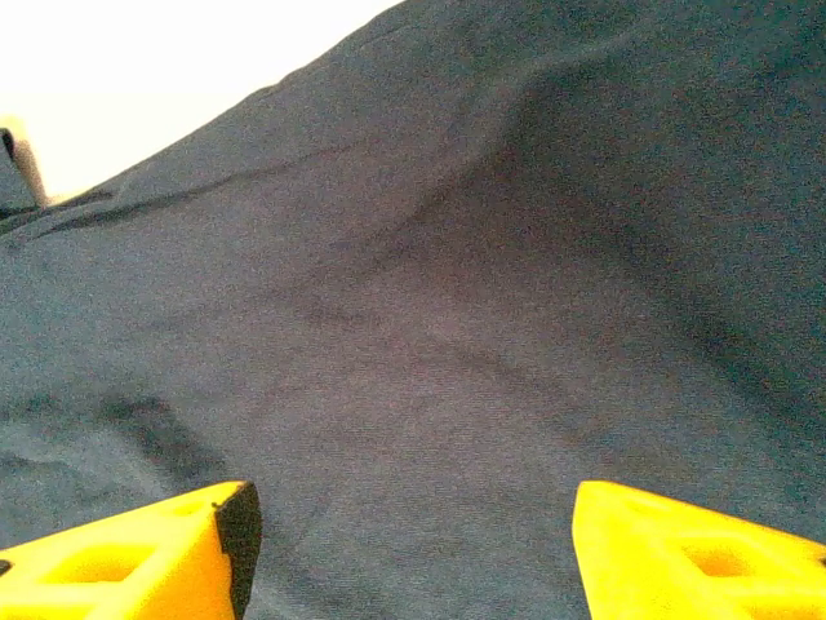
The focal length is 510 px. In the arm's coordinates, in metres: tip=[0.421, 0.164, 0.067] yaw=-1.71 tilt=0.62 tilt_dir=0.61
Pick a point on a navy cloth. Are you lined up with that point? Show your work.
Navy cloth: at (488, 264)
Going straight down, the gripper lands at: (502, 438)
Error right in the picture ≈ -0.004 m
Error up in the picture ≈ 0.049 m
Picture right, in the arm's axes = (cos(yaw), sin(yaw)) = (cos(-1.71), sin(-1.71)) = (-0.139, -0.990)
Picture up, in the arm's axes = (-sin(yaw), cos(yaw)) = (0.990, -0.139)
Move = error right × picture right + error up × picture up = -0.004 × (-0.139, -0.990) + 0.049 × (0.990, -0.139) = (0.049, -0.003) m
Target = tip + move = (0.421, 0.164) + (0.049, -0.003) = (0.470, 0.161) m
Distance to move = √(0.049² + (-0.003)²) = 0.049 m
Lined up (within 0.02 m)? 0.049 ≥ 0.02, so no
